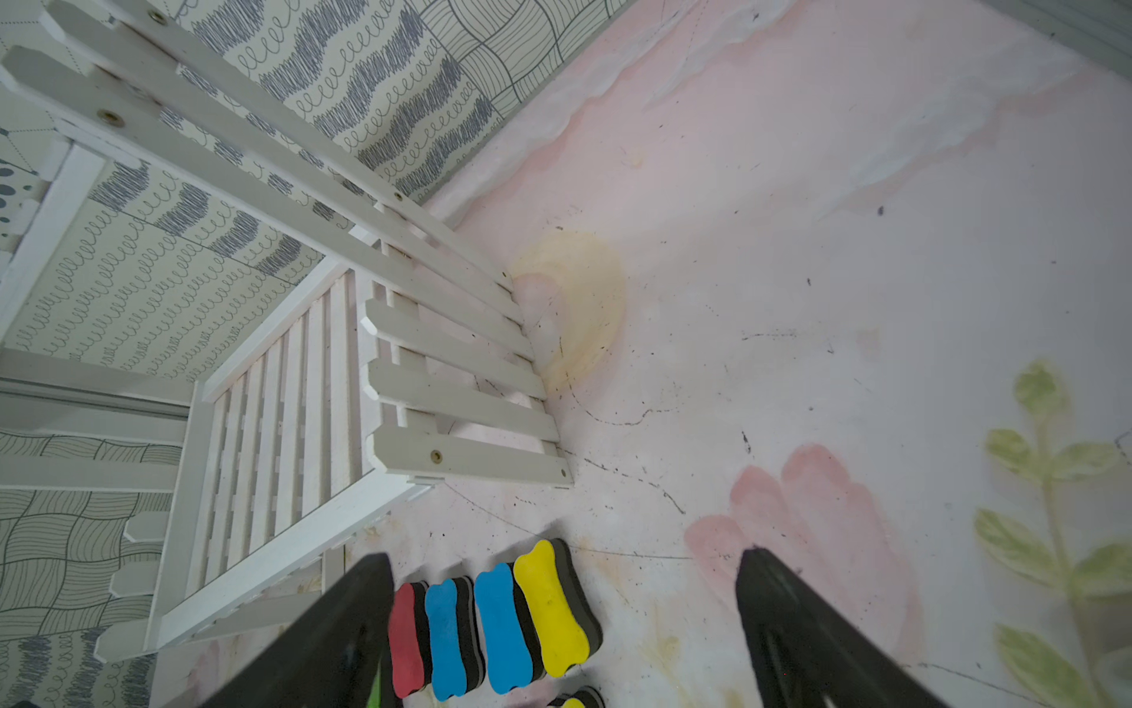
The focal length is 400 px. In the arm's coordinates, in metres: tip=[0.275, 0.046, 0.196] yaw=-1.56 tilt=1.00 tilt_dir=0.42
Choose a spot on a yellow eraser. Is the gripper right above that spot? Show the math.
Yellow eraser: at (552, 607)
Where the gripper would land: (724, 553)
Offset right in the picture: about -0.110 m
Offset up in the picture: about -0.032 m
Picture right, in the arm's axes = (cos(yaw), sin(yaw)) = (cos(-1.56), sin(-1.56)) = (0.011, -1.000)
Picture up, in the arm's axes = (-sin(yaw), cos(yaw)) = (1.000, 0.011)
Move = offset right * picture right + offset up * picture up = -0.110 * (0.011, -1.000) + (-0.032) * (1.000, 0.011) = (-0.033, 0.110) m
Goal = tip + move = (0.275, 0.046) + (-0.033, 0.110) = (0.242, 0.156) m
Length of the move = sqrt((-0.033)^2 + 0.110^2) = 0.115 m
Lined up (within 0.02 m)? 0.115 >= 0.02, so no
